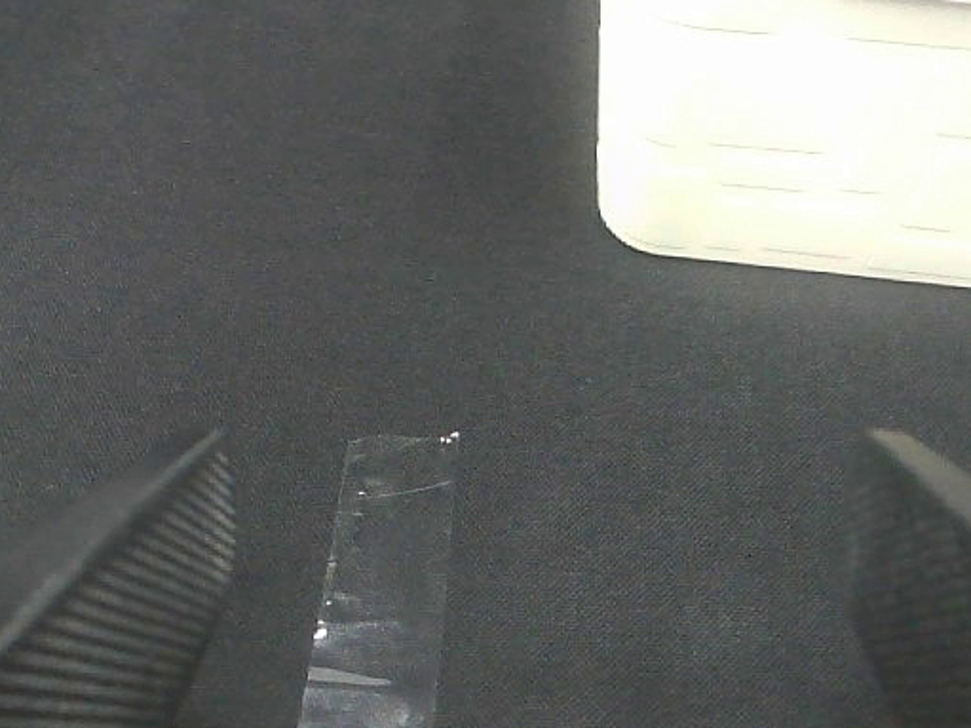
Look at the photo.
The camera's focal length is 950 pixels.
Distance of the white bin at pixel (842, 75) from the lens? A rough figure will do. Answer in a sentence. From the viewpoint of this photo, the white bin at pixel (842, 75) is 329 millimetres away.
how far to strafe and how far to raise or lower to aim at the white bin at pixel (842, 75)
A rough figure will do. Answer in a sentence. In the plane perpendicular to the gripper's axis, the tool must move to align with the white bin at pixel (842, 75) by 109 millimetres to the right and 12 millimetres up.
